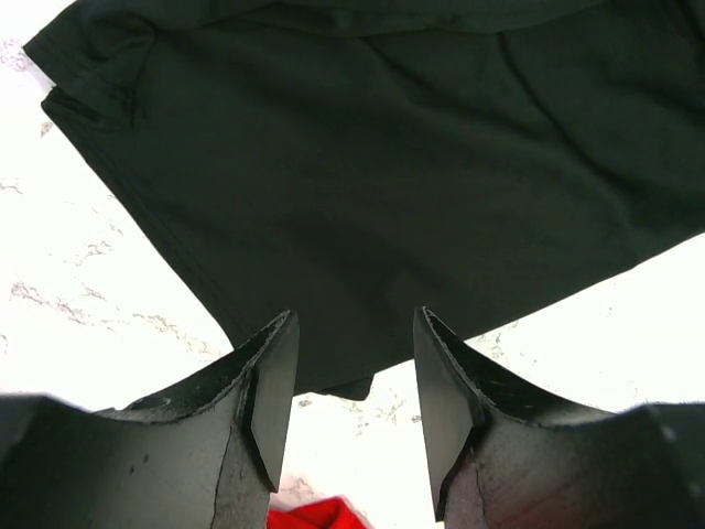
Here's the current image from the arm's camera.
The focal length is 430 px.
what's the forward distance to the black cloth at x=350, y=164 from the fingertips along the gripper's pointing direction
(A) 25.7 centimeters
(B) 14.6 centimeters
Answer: B
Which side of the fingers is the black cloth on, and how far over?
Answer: 0.3 centimeters left
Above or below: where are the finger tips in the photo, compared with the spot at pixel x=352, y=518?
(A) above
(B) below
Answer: A
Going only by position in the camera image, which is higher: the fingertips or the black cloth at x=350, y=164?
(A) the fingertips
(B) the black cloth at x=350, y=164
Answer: B
